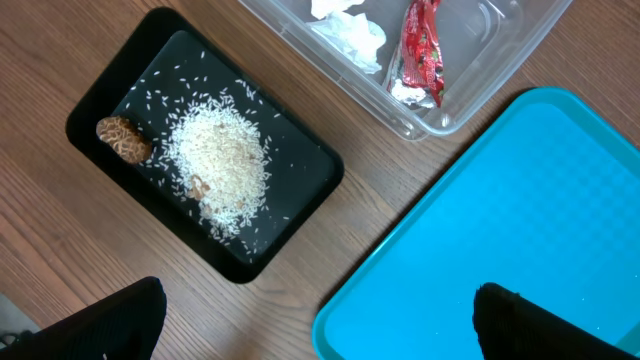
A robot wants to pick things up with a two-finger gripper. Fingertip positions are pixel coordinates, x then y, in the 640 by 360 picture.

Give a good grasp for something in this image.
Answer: [[122, 109], [146, 168]]

